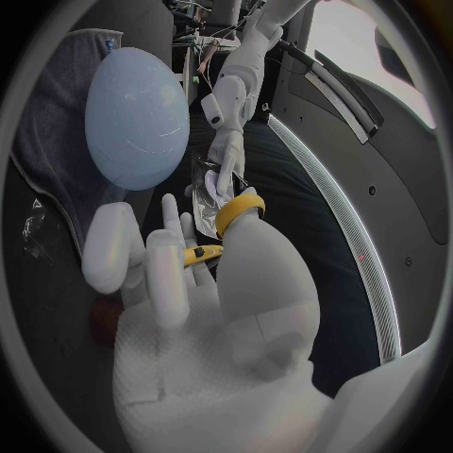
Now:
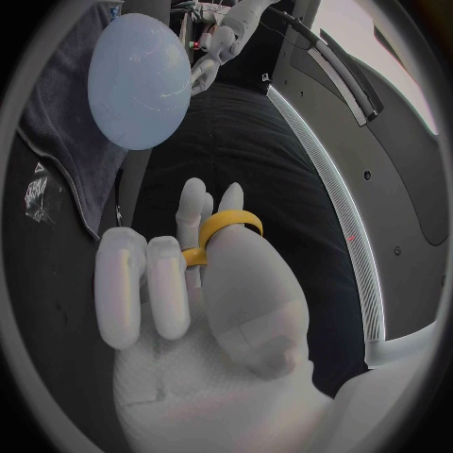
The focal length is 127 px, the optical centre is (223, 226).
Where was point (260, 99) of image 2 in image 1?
[262, 129]
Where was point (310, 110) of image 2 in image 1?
[310, 134]
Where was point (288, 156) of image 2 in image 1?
[291, 182]
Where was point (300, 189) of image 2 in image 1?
[306, 215]
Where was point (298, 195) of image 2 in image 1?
[304, 222]
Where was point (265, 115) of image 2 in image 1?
[267, 144]
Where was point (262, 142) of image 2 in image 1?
[266, 172]
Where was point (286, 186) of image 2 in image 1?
[291, 213]
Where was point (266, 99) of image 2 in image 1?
[267, 128]
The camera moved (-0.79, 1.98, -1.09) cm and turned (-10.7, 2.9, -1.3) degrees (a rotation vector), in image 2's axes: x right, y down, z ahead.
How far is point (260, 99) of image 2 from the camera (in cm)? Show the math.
In image 1: (262, 129)
Lens distortion: too large to triangulate
Estimated depth ~ 197.5 cm
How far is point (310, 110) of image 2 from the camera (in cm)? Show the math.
In image 1: (310, 134)
Lens distortion: too large to triangulate
Estimated depth ~ 126.4 cm
